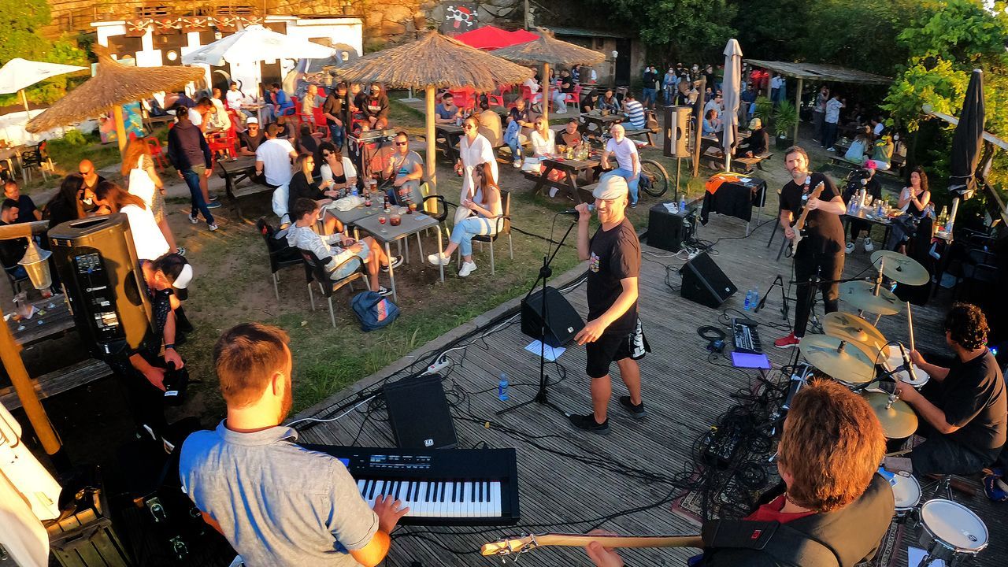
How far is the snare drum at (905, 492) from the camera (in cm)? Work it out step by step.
Endpoints: (902, 472), (902, 516)
Real size ≈ 27.5 cm
Size in the image = 516 - 472 = 44 px
Focal length ≈ 590 px
Distance from the camera = focal length · real size / size in the image = 590 · 27.5 / 44 = 368.8 cm
